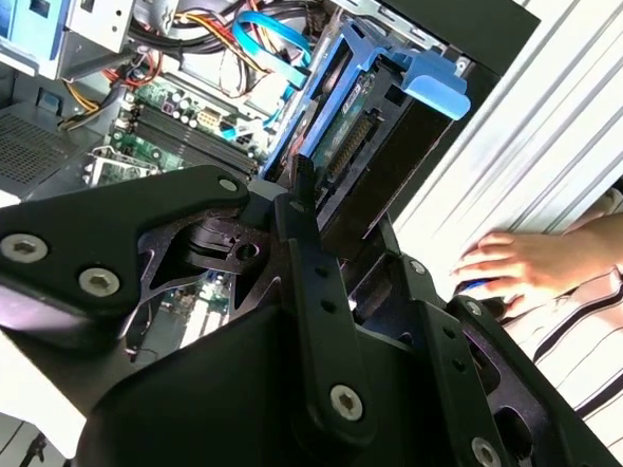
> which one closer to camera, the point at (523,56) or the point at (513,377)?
point at (513,377)
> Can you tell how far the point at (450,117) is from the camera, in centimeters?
11.7
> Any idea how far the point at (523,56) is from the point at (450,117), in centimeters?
36.7
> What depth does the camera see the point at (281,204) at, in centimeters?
11.8
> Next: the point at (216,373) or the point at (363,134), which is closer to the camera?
point at (216,373)
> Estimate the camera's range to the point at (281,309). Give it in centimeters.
8.7
